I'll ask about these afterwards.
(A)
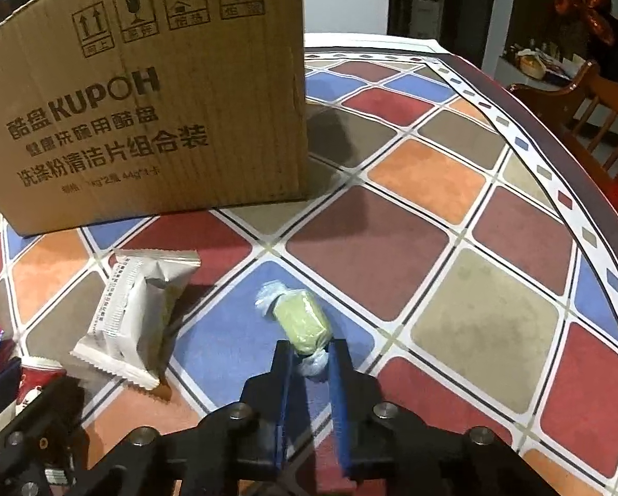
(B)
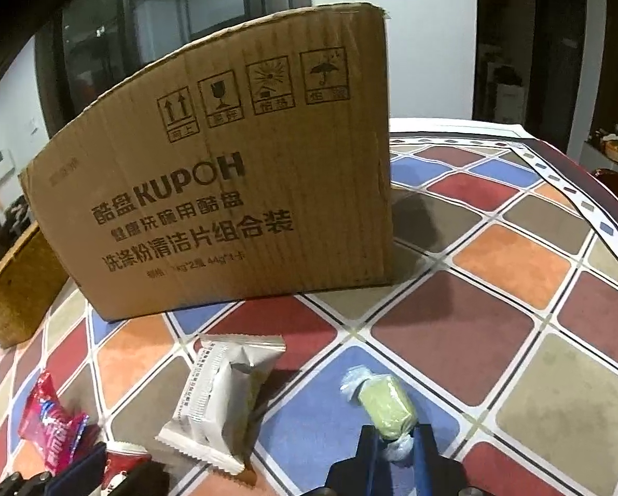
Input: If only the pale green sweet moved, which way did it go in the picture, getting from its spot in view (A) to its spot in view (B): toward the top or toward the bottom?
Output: toward the bottom
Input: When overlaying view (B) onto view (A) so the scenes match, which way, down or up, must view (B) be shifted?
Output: up
